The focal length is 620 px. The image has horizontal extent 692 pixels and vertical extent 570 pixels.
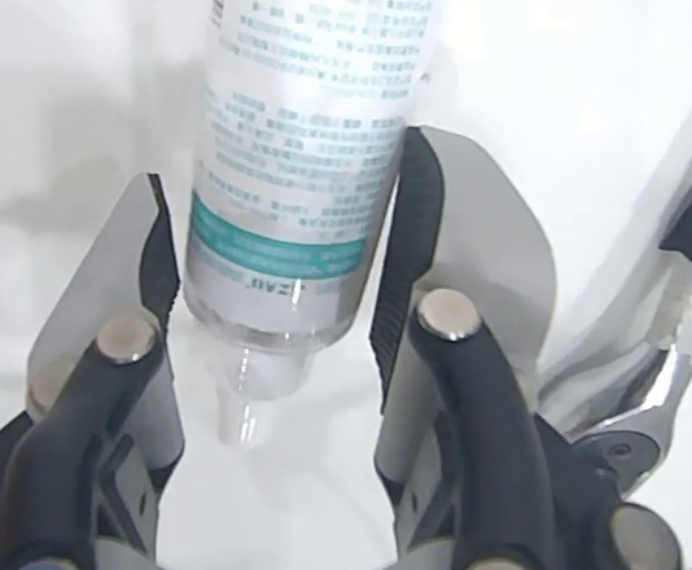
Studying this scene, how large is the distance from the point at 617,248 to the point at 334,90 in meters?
0.101

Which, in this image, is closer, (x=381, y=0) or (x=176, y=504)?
(x=381, y=0)

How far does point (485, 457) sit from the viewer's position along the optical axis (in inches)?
3.03

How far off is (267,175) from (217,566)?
0.593 feet

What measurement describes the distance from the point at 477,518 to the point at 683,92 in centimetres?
11.1

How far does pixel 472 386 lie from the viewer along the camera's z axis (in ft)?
0.271

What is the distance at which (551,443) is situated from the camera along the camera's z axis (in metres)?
0.088

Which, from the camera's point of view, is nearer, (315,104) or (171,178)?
(315,104)

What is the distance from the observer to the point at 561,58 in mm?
133

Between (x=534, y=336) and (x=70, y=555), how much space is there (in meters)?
0.063

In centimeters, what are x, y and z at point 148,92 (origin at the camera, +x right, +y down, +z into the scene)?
(-4.5, -4.1, 13.6)

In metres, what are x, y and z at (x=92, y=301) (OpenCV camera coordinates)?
(-0.039, 0.004, 0.097)

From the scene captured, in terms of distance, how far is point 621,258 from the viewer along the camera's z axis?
16.4 cm

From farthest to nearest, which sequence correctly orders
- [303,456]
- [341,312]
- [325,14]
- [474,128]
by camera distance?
[303,456]
[474,128]
[341,312]
[325,14]

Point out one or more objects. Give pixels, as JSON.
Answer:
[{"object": "clear bottle", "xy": [322, 38]}]

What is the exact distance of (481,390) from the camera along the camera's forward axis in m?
0.083

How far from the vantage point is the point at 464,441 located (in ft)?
0.257

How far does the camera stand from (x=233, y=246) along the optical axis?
0.107m
